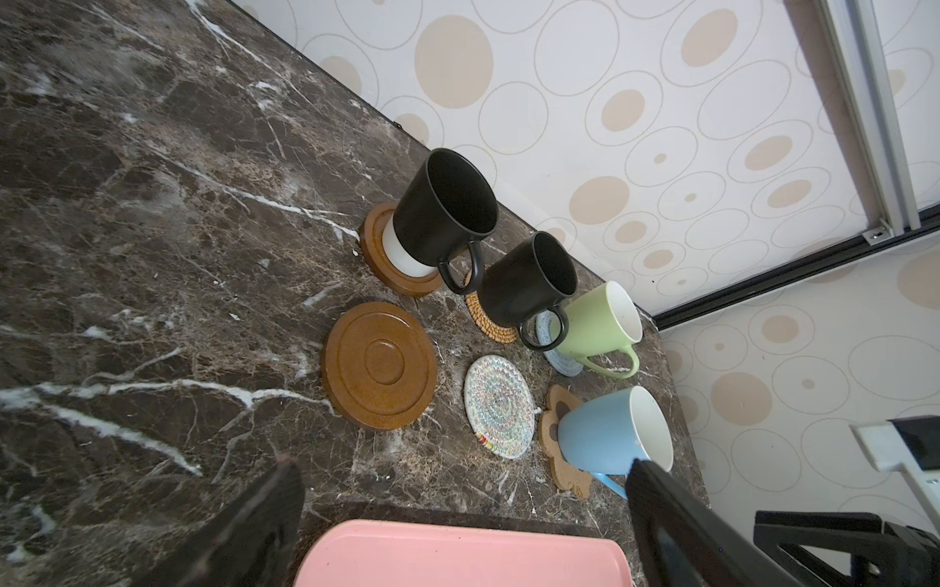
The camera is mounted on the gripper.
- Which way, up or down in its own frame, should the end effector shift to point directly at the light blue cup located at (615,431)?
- Down.
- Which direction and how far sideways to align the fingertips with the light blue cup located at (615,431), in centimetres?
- Right 16.0 cm.
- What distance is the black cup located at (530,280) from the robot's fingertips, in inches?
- 11.3 in.
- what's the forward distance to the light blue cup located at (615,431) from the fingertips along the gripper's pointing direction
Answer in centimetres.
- 18.5 cm.
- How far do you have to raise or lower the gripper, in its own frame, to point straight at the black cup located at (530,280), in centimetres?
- Down 6.2 cm.
